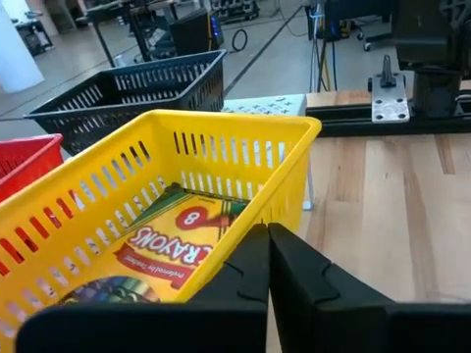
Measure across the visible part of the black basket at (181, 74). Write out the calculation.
True size ≈ 16.6 cm
Edges: (41, 126), (222, 72)
Size in the image = √((222 - 41)² + (126 - 72)²) = 189 px
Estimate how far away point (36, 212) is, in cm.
14.5
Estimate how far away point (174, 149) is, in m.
0.194
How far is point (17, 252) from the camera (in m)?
0.138
